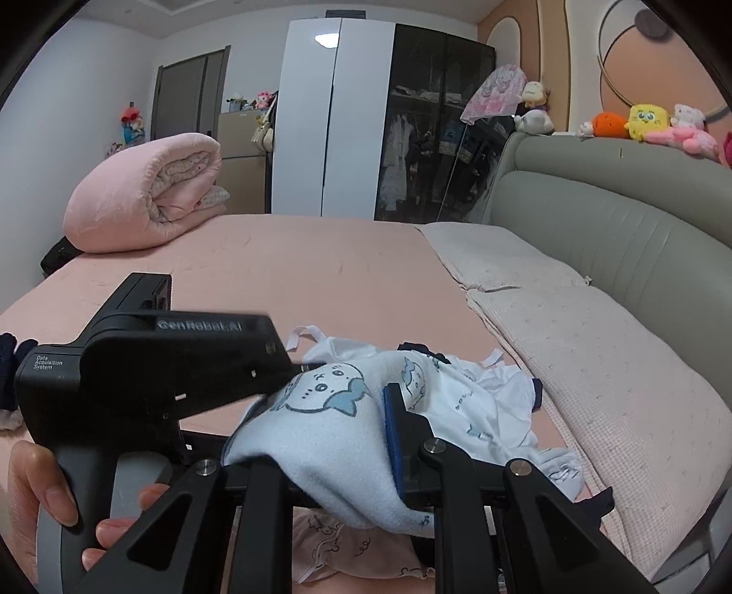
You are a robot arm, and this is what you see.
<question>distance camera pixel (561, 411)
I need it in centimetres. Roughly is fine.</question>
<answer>31 cm, roughly.</answer>
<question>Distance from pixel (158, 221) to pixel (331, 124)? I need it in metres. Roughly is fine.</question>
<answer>It comes to 1.41 m.</answer>
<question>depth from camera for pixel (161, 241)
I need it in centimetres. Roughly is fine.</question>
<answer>Its depth is about 79 cm.</answer>
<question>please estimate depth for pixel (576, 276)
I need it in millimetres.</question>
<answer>Pixel (576, 276) sits about 648 mm away.</answer>
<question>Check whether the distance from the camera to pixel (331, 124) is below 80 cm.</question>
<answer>no</answer>
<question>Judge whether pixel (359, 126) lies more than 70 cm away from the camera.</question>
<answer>yes</answer>
